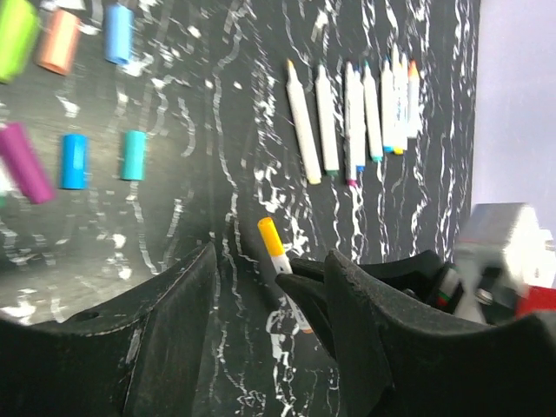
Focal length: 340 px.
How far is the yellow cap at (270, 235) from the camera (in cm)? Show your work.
Real size ≈ 3.2 cm
Edge pixels: (263, 218), (278, 255)
Size in pixels = √((278 − 263)² + (255 − 218)²) = 40 px
Depth = focal length × real size ÷ size in pixels = 340 × 3.2 ÷ 40 = 27.2 cm
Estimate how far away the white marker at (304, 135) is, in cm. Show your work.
Real size ≈ 11.4 cm
Edge pixels: (289, 60), (315, 184)
Size in pixels = √((315 − 289)² + (184 − 60)²) = 127 px
Depth = focal length × real size ÷ size in pixels = 340 × 11.4 ÷ 127 = 30.5 cm
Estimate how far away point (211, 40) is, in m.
0.249
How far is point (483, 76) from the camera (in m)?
0.649
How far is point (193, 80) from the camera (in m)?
0.242
